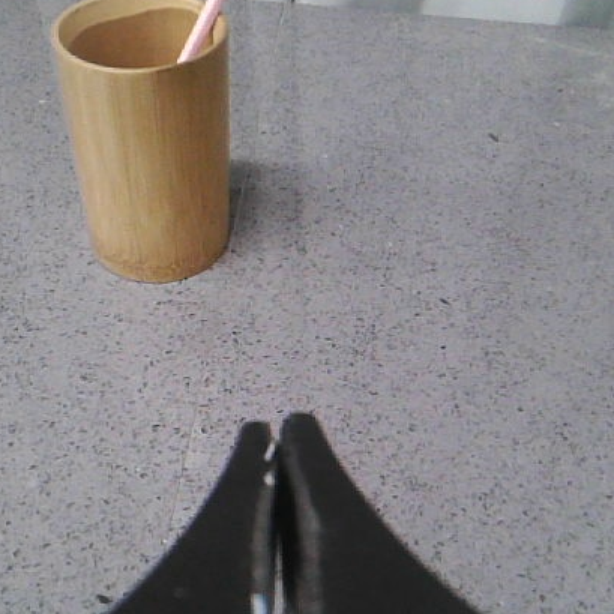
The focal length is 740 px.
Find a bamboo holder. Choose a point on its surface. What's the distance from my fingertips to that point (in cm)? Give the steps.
Where the fingertips would meet: pixel (293, 475), depth ≈ 11.7 cm
Bamboo holder: pixel (147, 116), depth ≈ 32.7 cm
Ahead = object depth - fingertip depth = 32.7 - 11.7 = 21.0 cm
Right of the fingertips ≈ -5.9 cm
Down from the fingertips ≈ -10.1 cm
Distance = sqrt(ahead^2 + right^2 + down^2) = sqrt(21.0^2 + (-5.9)^2 + (-10.1)^2) = 24.0 cm
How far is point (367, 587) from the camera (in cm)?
7.0
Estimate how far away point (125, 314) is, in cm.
38.6
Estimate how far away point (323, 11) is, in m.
0.657
